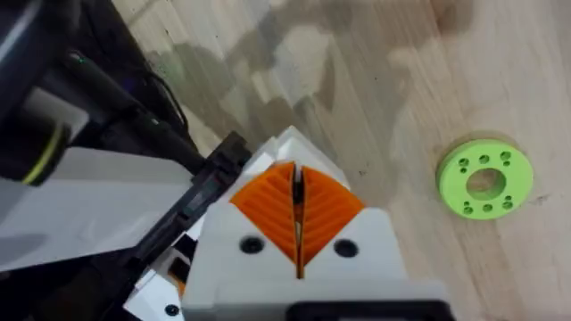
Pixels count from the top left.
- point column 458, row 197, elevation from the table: 20 millimetres
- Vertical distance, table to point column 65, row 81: 184 millimetres
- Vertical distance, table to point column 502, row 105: 0 millimetres
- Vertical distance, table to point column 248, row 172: 185 millimetres
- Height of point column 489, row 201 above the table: 20 millimetres
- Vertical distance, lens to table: 351 millimetres
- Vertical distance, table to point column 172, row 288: 187 millimetres
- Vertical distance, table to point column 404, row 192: 0 millimetres
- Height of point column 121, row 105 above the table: 173 millimetres
